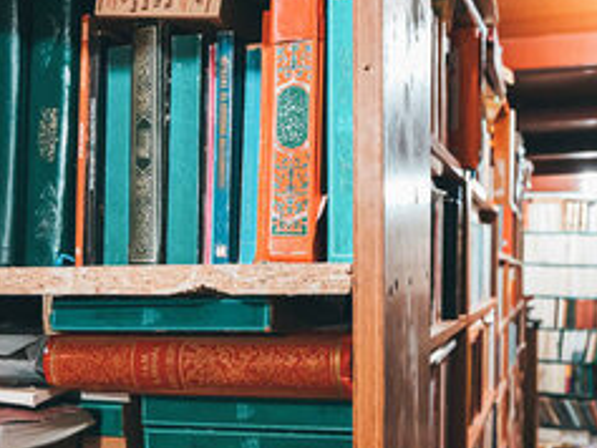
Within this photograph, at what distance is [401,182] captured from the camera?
69cm

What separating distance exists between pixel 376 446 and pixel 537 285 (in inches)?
246

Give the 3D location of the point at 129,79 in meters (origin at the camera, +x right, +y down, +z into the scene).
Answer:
(-0.19, -0.16, 0.75)

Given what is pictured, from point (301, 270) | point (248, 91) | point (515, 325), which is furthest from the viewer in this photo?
point (515, 325)

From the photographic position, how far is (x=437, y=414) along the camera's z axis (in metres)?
1.17

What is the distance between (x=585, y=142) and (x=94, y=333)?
4.83 metres

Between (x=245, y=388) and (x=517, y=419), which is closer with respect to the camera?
(x=245, y=388)

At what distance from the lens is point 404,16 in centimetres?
72

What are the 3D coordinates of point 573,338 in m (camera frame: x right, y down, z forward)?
(2.62, 1.10, 6.16)

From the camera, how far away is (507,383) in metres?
2.69

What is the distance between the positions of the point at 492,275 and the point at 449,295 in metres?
1.02

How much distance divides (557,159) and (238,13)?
525cm

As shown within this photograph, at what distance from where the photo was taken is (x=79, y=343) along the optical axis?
2.36ft

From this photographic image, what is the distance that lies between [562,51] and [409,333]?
2361 mm

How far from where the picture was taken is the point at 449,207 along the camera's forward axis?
1.19 meters

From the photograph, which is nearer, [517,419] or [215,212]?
[215,212]

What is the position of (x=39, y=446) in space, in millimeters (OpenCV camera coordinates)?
(-286, 248, 716)

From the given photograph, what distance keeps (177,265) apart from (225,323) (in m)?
0.08

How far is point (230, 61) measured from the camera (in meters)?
0.73

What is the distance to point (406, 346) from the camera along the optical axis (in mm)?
705

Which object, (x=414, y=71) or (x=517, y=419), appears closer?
(x=414, y=71)

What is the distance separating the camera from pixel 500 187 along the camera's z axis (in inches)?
94.3

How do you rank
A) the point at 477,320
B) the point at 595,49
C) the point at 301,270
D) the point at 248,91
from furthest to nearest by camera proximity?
1. the point at 595,49
2. the point at 477,320
3. the point at 248,91
4. the point at 301,270
